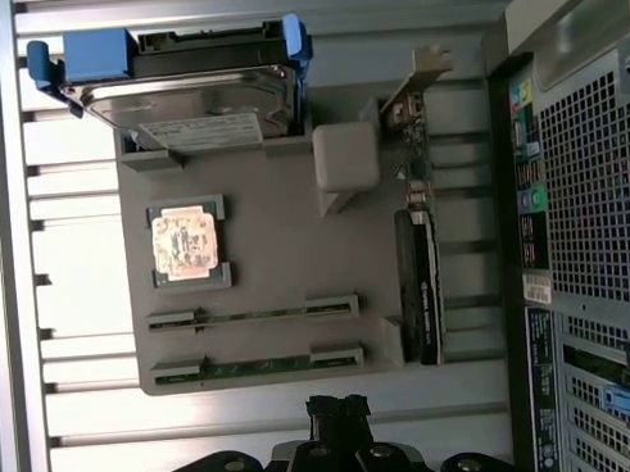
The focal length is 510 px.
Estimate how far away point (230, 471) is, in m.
0.096
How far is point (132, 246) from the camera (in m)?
0.360
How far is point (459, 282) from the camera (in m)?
0.367
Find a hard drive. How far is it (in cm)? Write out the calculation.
Location: (202, 91)
Edge pixels: (59, 99), (303, 80)
Apparent size = sqrt((303 - 59)**2 + (99 - 80)**2) = 245 px
Physical size ~ 11.1 cm
Depth = focal length * physical size / apparent size = 510 * 11.1 / 245 = 23.1 cm
